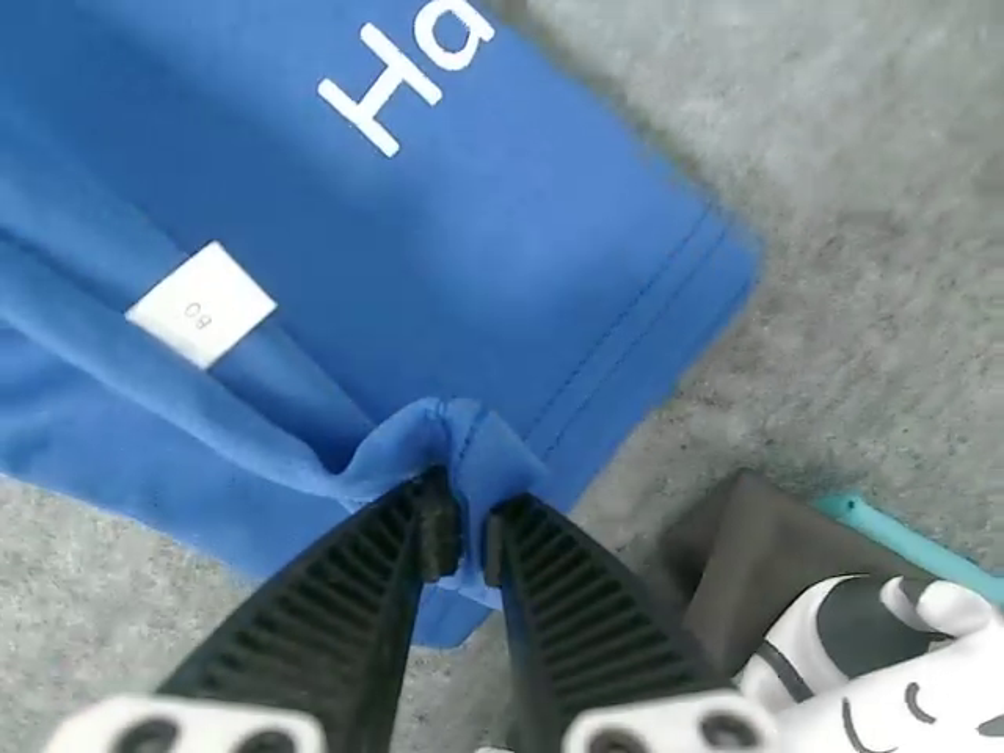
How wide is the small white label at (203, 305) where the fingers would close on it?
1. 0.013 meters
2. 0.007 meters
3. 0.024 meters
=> 3.
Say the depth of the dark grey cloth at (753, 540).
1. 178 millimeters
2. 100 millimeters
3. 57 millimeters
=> 1.
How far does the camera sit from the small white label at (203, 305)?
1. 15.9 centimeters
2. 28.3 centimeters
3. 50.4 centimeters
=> 1.
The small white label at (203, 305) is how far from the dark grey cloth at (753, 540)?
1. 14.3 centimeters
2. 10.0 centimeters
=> 1.
